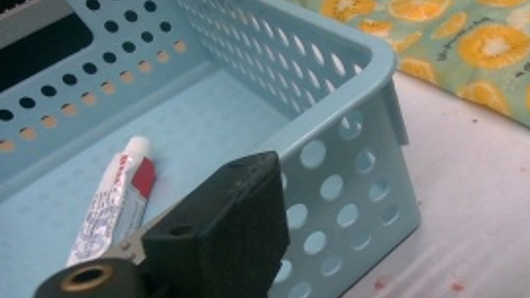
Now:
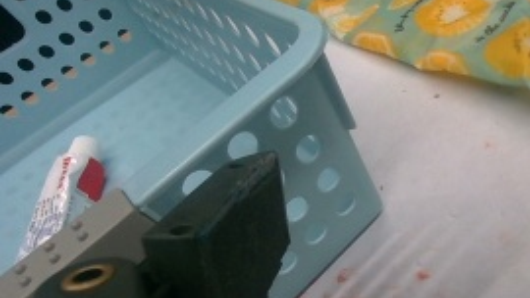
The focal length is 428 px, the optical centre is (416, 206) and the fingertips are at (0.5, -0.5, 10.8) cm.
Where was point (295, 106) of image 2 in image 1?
[361, 122]
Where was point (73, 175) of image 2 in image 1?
[129, 172]
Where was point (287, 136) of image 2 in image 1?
[349, 148]
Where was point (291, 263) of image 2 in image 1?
[335, 266]
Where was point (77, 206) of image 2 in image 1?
[130, 201]
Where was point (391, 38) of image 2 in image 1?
[434, 66]
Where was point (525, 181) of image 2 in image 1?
out of view
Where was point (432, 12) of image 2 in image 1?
[474, 44]
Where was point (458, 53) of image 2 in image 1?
[498, 87]
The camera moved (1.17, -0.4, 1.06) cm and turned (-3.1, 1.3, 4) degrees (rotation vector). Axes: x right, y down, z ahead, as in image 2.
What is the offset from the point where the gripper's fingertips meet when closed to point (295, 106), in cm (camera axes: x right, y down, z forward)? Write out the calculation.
Same point in image 1: (361, 122)
Lens distortion: small
Corrected for the turn = (361, 122) rotated by (3.1, -1.3, -4) degrees = (344, 102)
Parallax in x = 344 - 295 = 49 px
Pixels from centre = 344 - 416 = -72 px
Depth = (focal length * move right - pixels from centre * move ahead) / parallax = (428 * 1.17 - (-72) * 1.06) / 49 = (500.76 - (-76.32)) / 49 = 577.08 / 49 = 11.8 cm
Right of the camera = (x - centre x) * depth / focal length = (295 - 416) * 11.8 / 428 = -3.3 cm
Down from the camera = (y - centre y) * depth / focal length = (106 - 206) * 11.8 / 428 = -2.8 cm
Offset = (right, down, depth) - fingertips = (-3.3, -2.8, 11.8) - (0.5, -0.5, 10.8) = (-3.8, -2.3, 1.0) cm
Between the fingers? no
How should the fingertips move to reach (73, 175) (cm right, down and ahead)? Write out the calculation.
Same point in image 1: (129, 172)
Lens distortion: small
Corrected for the turn = (129, 172) rotated by (3.1, -1.3, -4) degrees = (111, 169)
Parallax in x = 111 - 73 = 38 px
Pixels from centre = 111 - 416 = -305 px
Depth = (focal length * move right - pixels from centre * move ahead) / parallax = (428 * 1.17 - (-305) * 1.06) / 38 = (500.76 - (-323.3)) / 38 = 824.06 / 38 = 21.7 cm
Right of the camera ≈ -17.6 cm
Down from the camera ≈ -1.6 cm
Offset = (right, down, depth) - fingertips = (-17.6, -1.6, 21.7) - (0.5, -0.5, 10.8) = (-18.1, -1.1, 10.9) cm
Between the fingers? no
